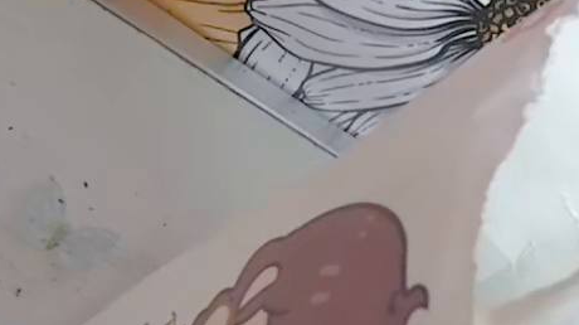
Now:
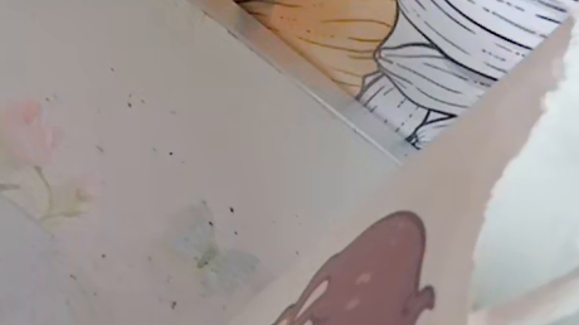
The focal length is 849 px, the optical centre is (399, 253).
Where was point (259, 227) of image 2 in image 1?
[119, 200]
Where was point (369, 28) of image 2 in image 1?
out of view
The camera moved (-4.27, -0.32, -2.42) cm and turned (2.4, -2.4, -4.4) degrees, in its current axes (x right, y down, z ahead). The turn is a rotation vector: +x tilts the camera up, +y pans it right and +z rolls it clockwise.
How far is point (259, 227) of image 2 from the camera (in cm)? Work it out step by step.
Match in image 1: (119, 200)
Lens distortion: small
With the camera's turn undone = (119, 200) rotated by (-2.4, 2.4, 4.4) degrees = (162, 216)
Disparity in x = 162 - 259 = -97 px
Pixels from centre = 162 - 399 = -237 px
Depth = (focal length · move right - pixels from centre · move ahead) / disparity = (849 · (-4.27) - (-237) · (-2.42)) / (-97) = (-3625.23 - 573.54) / (-97) = -4198.77 / (-97) = 43.3 cm
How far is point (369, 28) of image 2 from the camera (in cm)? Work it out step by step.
Match in image 1: out of view, so can't triangulate
Depth ≈ 50.3 cm
